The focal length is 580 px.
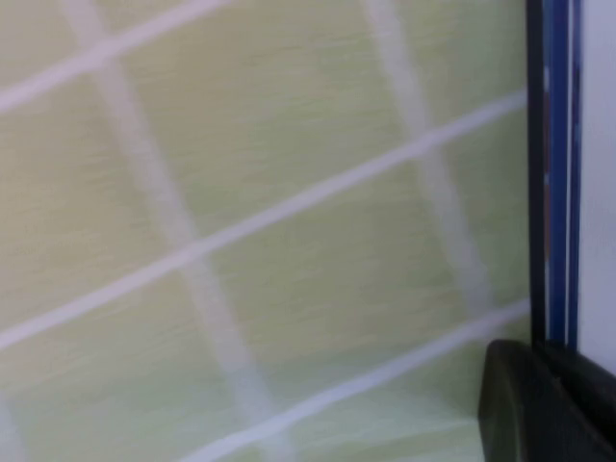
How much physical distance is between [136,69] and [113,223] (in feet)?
0.112

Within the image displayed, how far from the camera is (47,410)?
0.137m

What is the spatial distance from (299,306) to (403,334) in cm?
2.6

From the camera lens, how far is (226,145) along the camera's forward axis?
129 millimetres

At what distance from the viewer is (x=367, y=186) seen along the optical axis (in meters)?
0.132

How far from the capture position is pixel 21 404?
13.6cm

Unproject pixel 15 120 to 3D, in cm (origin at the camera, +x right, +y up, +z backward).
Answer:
(-6.2, 2.5, -12.6)

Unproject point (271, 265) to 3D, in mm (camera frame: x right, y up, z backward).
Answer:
(-8, -6, -134)

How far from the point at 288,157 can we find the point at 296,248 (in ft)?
0.069

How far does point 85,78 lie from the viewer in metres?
0.125

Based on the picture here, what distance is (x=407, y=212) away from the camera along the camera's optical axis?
0.133 meters

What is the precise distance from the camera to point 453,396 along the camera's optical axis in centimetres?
14.1

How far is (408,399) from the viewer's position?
0.141m

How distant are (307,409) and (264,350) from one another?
18 mm

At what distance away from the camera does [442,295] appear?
0.447 feet

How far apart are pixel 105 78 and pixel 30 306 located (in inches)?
2.12

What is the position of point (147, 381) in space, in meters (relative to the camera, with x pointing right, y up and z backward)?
(-0.037, -0.033, -0.137)

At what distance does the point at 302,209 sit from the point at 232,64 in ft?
0.115
